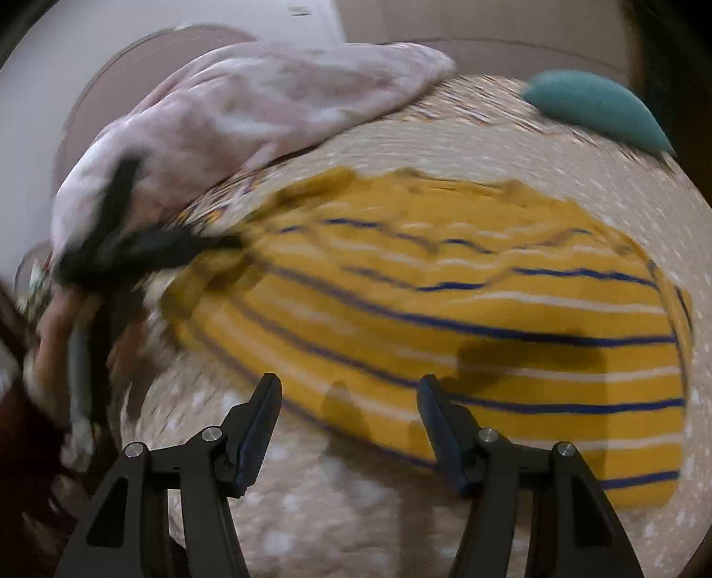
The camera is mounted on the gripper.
### What is the depth value of the surface at (246, 474) in cm?
6.3 centimetres

### Which is closer to where the photo was taken from, the surface at (450, 230) or the surface at (372, 340)?
the surface at (372, 340)

### How far away does the surface at (262, 121) sit from the point where this was shot in cm?
47.3 centimetres

### Between the surface at (402, 162) and the surface at (246, 474), how far is it in cm?
41.3 centimetres

